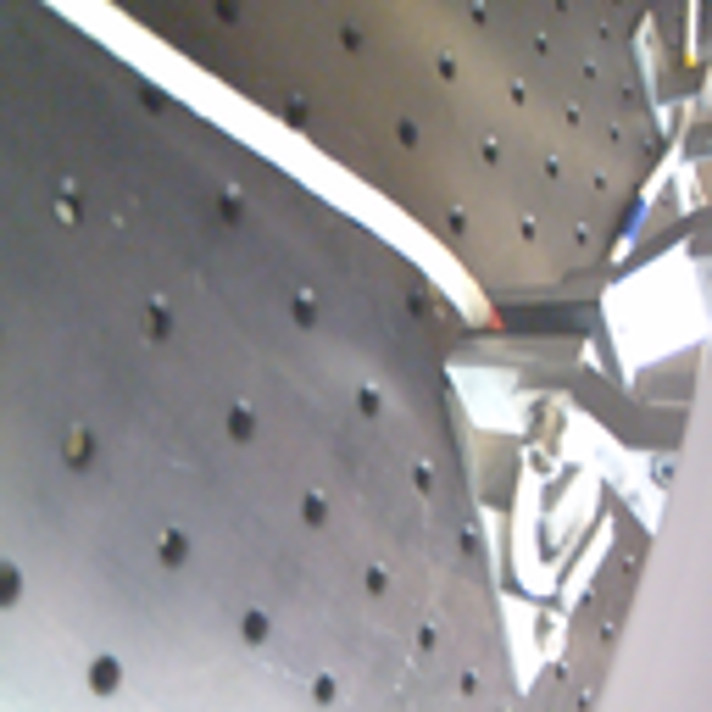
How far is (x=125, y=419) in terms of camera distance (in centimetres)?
10.9

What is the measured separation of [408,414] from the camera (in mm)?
154

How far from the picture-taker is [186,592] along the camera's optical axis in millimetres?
116

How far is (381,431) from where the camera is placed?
14.8 cm

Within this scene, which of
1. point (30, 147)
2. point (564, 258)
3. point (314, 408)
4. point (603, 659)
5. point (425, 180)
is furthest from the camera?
point (603, 659)

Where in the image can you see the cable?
(280, 152)

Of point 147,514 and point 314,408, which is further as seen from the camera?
point 314,408

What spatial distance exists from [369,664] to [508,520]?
54 mm

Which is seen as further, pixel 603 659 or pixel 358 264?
pixel 603 659

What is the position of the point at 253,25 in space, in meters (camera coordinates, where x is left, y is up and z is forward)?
(0.023, 0.058, 0.126)

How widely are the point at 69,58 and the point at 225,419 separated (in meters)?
0.064

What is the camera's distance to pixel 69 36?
10.1 cm

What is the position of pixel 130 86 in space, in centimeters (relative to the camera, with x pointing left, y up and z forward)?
(4.5, 4.1, 10.9)

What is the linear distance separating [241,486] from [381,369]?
0.043m

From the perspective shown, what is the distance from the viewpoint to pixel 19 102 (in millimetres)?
96

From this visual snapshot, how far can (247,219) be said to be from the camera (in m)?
0.126

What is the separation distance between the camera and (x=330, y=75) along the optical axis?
14.0 cm

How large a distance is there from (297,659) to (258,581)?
0.019 metres
